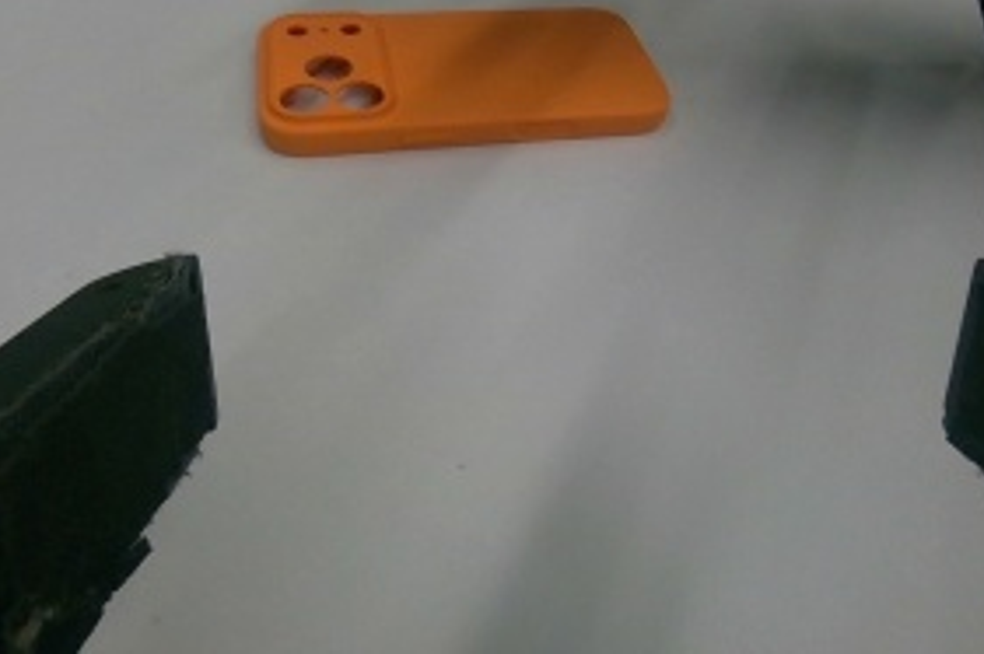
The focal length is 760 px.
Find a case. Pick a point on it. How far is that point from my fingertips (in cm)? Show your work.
Where the fingertips would meet: at (576, 285), depth: about 11.4 cm
Case: at (460, 78), depth: about 28.5 cm
Forward = object depth - fingertip depth = 28.5 - 11.4 = 17.1 cm
Right of the fingertips: about -2.9 cm
Down from the fingertips: about -6.6 cm
Total distance = sqrt(forward^2 + right^2 + down^2) = sqrt(17.1^2 + (-2.9)^2 + (-6.6)^2) = 18.6 cm
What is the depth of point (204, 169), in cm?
25.3
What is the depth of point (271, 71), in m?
0.273
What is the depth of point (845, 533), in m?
0.192
